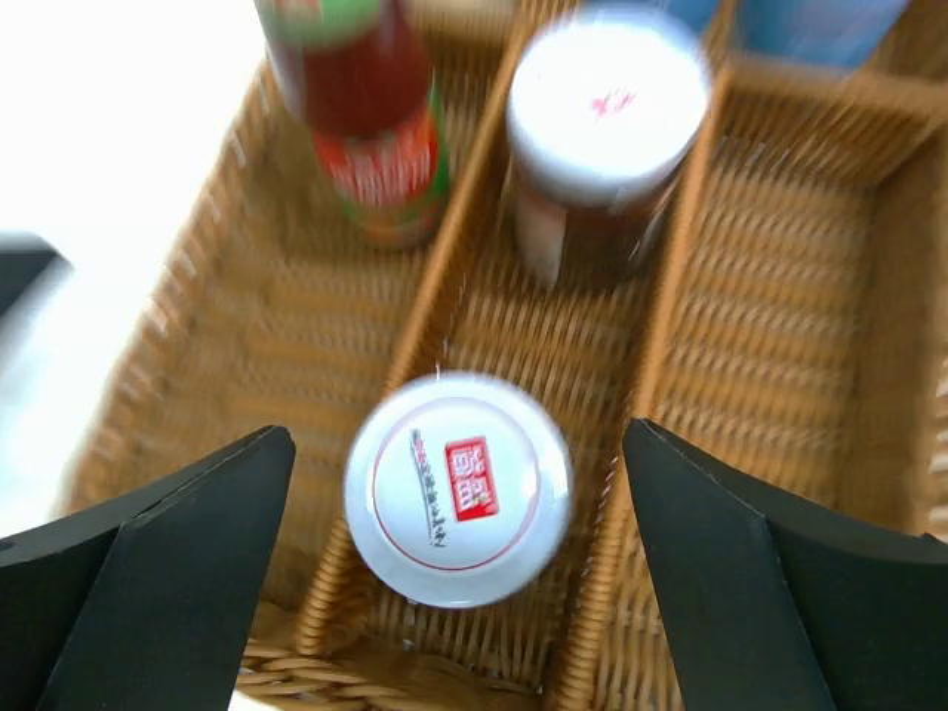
* **the white-lidded jar at pixel (459,473) depth from viewpoint (m):** 0.157
* **the white-lidded jar at pixel (459,473) aperture needed (m):** 0.062
